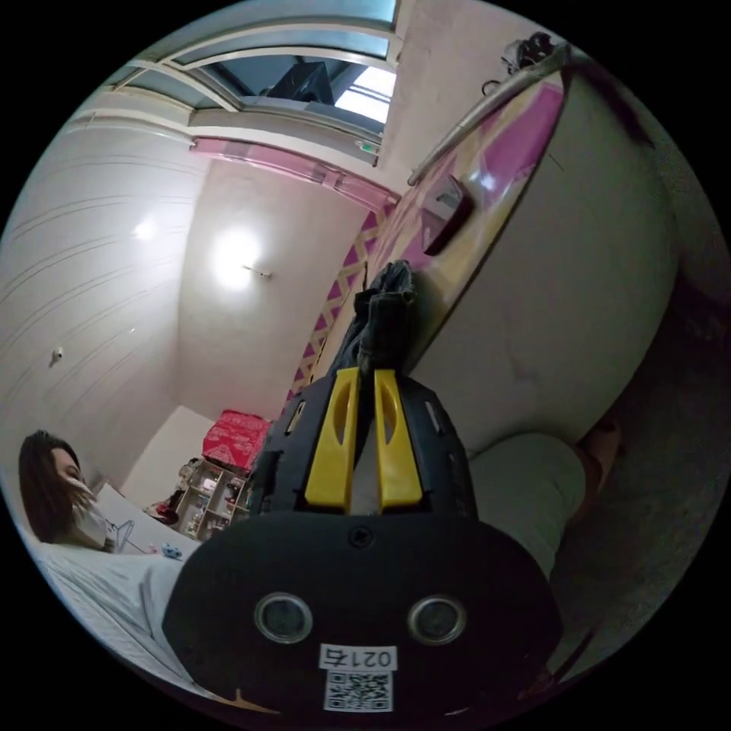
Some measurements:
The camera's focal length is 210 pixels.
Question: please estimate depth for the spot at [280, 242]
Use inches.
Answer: 76.5 in

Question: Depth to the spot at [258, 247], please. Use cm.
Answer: 194.2 cm

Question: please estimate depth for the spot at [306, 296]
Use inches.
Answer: 89.7 in

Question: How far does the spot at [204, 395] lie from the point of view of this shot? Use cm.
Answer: 305.3 cm

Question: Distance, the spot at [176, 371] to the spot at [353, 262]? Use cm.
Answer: 330.5 cm

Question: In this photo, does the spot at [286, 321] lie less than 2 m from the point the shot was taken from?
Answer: no

